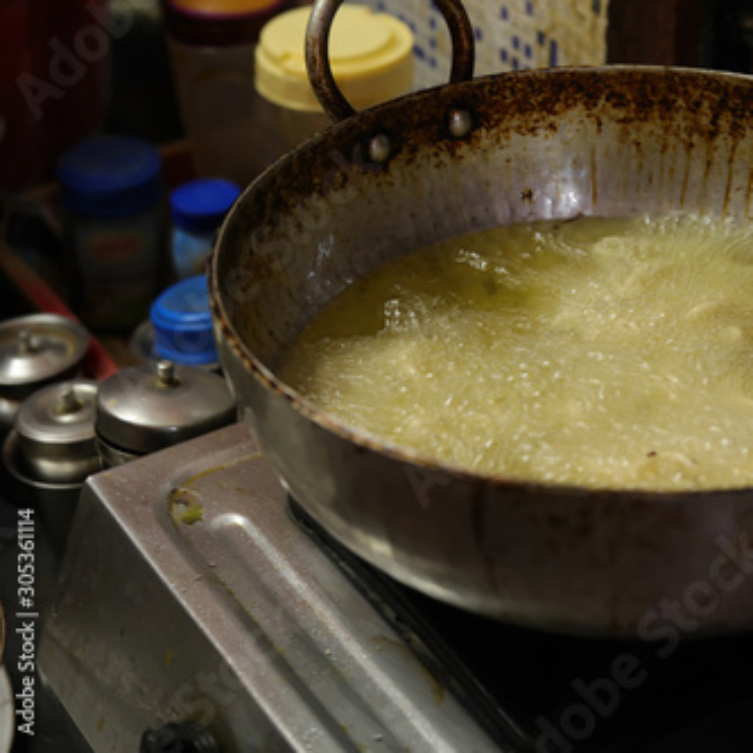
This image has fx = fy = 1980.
In terms of distance to the camera, between the stove knob near 179,738 and the plastic jar with lid near 114,227 the larger belongs to the plastic jar with lid.
The depth of the metal pot lid near 161,405 is 97.6 cm.
The distance from the metal pot lid near 161,405 to the plastic jar with lid near 114,227 is 32.9 cm.
The camera is separated from point 243,566 by 79.8 cm.
From the lens, point 120,213 is about 126.7 cm away.
Straight-line distance, point 177,584 to the stove knob near 179,738: 6.4 cm.
